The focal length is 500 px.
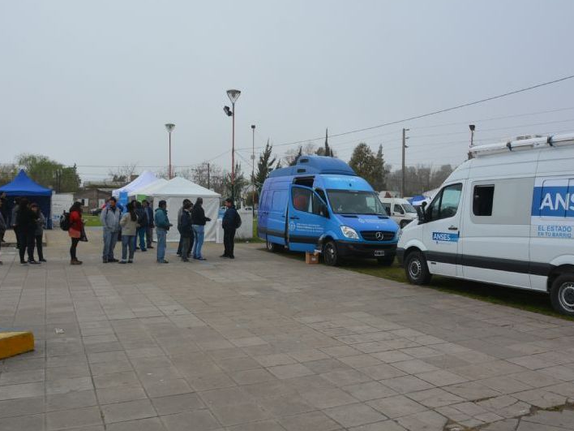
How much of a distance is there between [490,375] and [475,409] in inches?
42.6

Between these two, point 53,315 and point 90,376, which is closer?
point 90,376

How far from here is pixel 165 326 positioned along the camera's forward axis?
7431 mm

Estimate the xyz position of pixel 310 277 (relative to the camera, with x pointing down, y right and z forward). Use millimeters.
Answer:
(1560, 599, 12538)

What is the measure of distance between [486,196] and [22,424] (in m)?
8.62

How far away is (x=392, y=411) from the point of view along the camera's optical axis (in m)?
4.47

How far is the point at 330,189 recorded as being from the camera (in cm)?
1521

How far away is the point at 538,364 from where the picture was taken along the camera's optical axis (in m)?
5.92

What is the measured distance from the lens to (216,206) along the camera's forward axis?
73.7ft

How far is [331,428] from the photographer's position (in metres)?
4.11

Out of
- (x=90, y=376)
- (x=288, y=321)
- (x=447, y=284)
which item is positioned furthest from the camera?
(x=447, y=284)

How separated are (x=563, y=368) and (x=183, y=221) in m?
11.5

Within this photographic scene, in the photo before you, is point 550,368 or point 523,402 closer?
point 523,402

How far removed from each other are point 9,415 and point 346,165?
44.0 ft

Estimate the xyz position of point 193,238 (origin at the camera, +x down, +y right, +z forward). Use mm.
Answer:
(710, -2926, 15782)

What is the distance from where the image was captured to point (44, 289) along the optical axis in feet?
33.9

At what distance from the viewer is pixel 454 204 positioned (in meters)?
10.6

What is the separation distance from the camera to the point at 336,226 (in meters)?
14.4

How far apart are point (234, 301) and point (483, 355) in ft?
15.4

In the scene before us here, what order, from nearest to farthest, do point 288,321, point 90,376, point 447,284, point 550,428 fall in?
point 550,428 → point 90,376 → point 288,321 → point 447,284

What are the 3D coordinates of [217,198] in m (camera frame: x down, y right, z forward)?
(-0.75, -3.03, 22.03)

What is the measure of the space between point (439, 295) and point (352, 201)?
531 centimetres

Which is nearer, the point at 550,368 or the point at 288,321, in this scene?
the point at 550,368
